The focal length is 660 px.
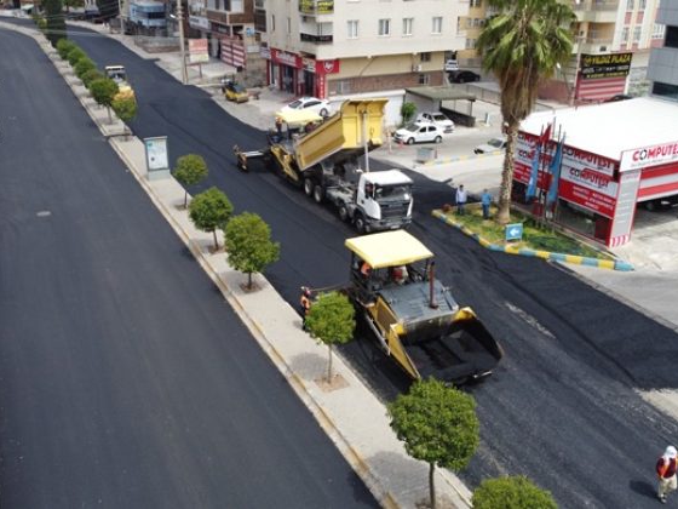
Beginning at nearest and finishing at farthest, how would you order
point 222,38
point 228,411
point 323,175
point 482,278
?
point 228,411, point 482,278, point 323,175, point 222,38

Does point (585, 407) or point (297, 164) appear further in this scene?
point (297, 164)

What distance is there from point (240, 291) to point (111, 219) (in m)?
9.53

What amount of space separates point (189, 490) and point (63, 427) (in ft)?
13.1

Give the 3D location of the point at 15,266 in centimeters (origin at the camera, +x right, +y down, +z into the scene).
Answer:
(-1198, 43, 2410)

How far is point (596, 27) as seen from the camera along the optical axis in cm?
5617

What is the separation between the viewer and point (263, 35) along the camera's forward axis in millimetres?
60060

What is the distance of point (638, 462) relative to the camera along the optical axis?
1514cm

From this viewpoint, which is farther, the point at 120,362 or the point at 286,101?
the point at 286,101

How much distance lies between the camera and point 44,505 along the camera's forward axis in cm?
1328

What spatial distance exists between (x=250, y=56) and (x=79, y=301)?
147 feet

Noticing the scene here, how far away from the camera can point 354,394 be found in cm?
1705

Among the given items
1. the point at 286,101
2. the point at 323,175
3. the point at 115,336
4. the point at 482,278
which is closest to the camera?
the point at 115,336

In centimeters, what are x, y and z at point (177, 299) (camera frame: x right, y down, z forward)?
(-539, 151, 2188)

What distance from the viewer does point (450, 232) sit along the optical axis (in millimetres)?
28477

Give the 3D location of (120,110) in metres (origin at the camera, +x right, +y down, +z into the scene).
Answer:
(-13.28, -8.72, 39.76)

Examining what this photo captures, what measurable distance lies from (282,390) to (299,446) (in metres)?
2.30

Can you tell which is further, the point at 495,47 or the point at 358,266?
the point at 495,47

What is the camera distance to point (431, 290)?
1799 cm

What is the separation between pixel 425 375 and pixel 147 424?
695 cm

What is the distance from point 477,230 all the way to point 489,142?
56.0 ft

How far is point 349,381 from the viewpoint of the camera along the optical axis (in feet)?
57.9

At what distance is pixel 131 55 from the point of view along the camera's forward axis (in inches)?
3106
